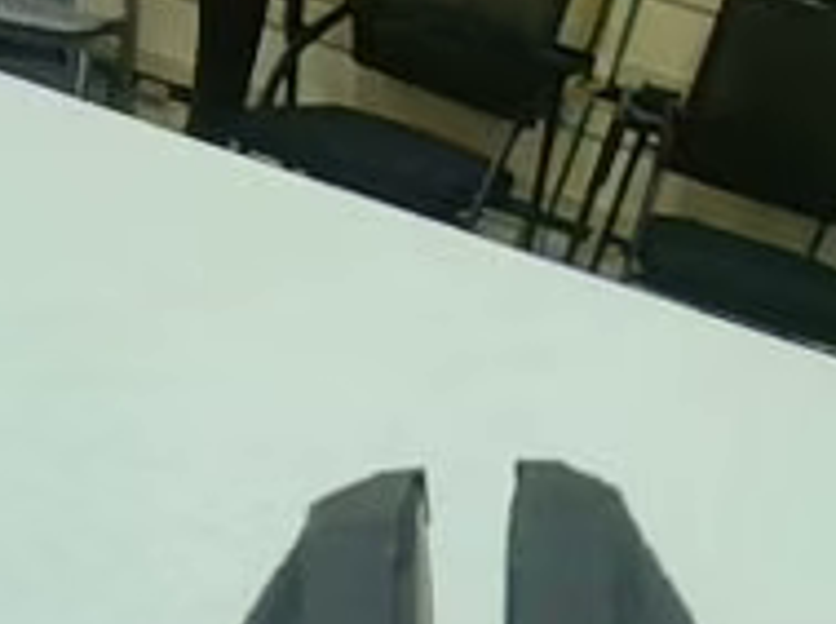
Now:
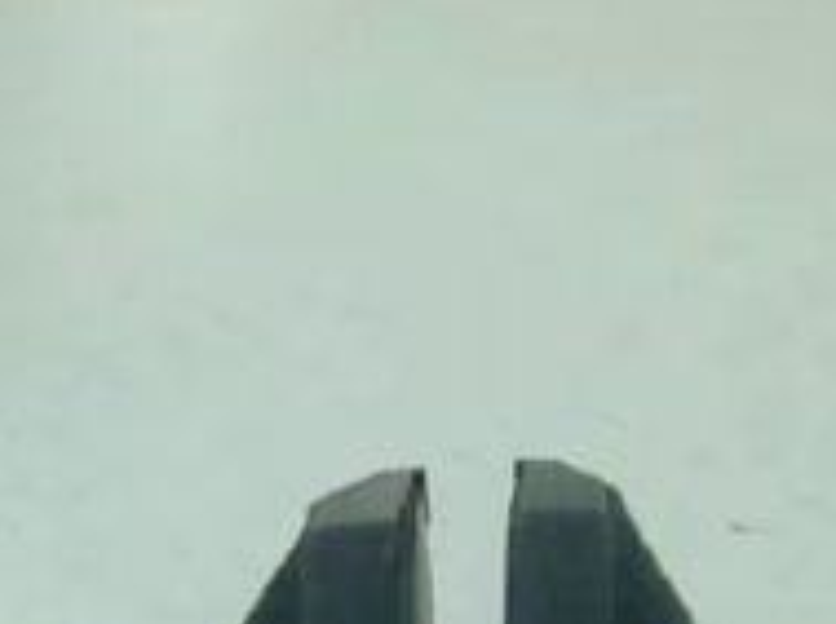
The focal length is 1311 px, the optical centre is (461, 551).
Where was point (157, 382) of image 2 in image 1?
[36, 585]
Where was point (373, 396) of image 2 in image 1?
[219, 592]
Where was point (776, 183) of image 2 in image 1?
[504, 431]
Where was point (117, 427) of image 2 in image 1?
[10, 620]
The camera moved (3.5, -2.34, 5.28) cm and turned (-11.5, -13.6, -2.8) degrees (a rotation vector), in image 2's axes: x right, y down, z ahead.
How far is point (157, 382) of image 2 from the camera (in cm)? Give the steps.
Same point in image 1: (36, 585)
Lens distortion: small
Corrected for the turn = (36, 585) rotated by (11.5, 13.6, 2.8) degrees = (363, 310)
Shift in x = 363 - 157 = 206 px
Pixels from centre = 363 - 461 = -98 px
Depth = (focal length * move right - pixels from centre * move ahead) / shift = (1311 * 3.5 - (-98) * 5.28) / 206 = (4588.5 - (-517.44)) / 206 = 5105.94 / 206 = 24.8 cm
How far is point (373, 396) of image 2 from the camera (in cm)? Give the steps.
Same point in image 1: (219, 592)
Lens distortion: small
Corrected for the turn = (219, 592) rotated by (11.5, 13.6, 2.8) degrees = (537, 323)
Shift in x = 537 - 373 = 164 px
Pixels from centre = 537 - 461 = 76 px
Depth = (focal length * move right - pixels from centre * move ahead) / shift = (1311 * 3.5 - 76 * 5.28) / 164 = (4588.5 - 401.28) / 164 = 4187.22 / 164 = 25.5 cm
